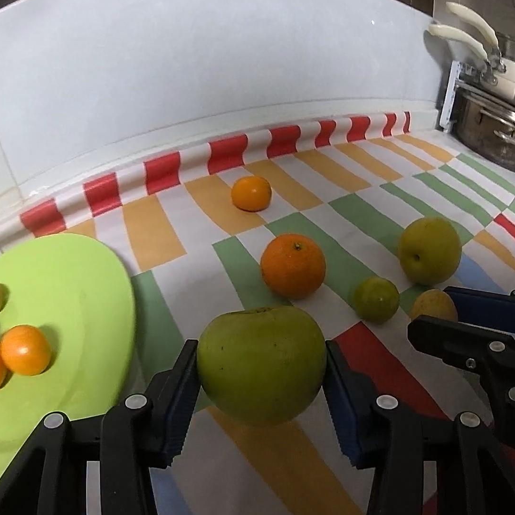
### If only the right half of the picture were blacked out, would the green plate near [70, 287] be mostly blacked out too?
no

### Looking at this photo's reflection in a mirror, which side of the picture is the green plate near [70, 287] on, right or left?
right

